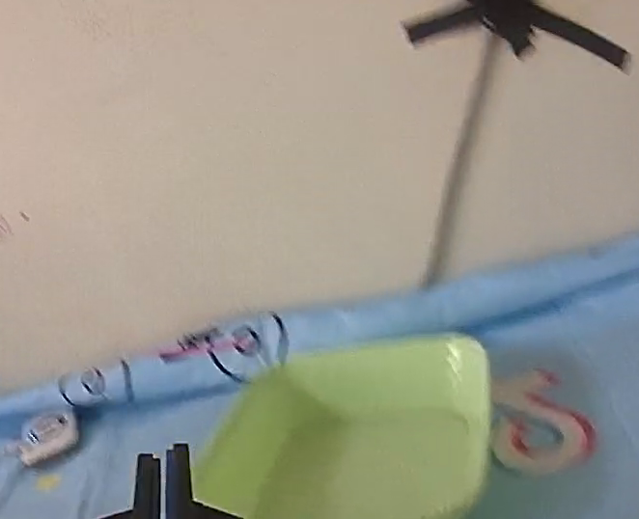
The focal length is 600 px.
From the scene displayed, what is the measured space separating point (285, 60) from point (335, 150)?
0.085 metres

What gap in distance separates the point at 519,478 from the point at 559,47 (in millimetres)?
338

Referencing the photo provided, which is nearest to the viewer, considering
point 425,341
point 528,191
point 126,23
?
point 425,341

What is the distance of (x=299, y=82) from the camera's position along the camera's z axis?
1.545 feet

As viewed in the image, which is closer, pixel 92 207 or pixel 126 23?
pixel 126 23

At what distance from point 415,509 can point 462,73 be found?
1.086 ft

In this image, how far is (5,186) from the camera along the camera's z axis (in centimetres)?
50.4

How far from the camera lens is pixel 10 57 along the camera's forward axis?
1.507 ft

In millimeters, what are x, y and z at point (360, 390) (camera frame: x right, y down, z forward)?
(32, 95, 430)

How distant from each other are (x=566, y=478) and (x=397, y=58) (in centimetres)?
32.9

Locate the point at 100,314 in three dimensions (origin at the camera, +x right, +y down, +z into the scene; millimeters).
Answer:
(-213, 53, 551)

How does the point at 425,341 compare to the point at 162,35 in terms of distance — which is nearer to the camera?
the point at 425,341

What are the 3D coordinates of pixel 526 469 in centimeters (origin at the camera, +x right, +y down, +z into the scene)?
(13.4, 12.2, 33.5)

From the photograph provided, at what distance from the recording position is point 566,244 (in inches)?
20.05

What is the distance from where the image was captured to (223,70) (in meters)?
0.468

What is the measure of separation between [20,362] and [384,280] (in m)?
0.392

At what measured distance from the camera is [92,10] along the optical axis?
0.447 metres

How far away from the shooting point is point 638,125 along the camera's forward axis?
46.9 centimetres

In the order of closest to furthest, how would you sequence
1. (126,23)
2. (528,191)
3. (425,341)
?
(425,341)
(126,23)
(528,191)

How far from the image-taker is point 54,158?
49.5 centimetres

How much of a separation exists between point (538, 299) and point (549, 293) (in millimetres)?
12

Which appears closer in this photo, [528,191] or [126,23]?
[126,23]

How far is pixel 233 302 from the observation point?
0.543 metres
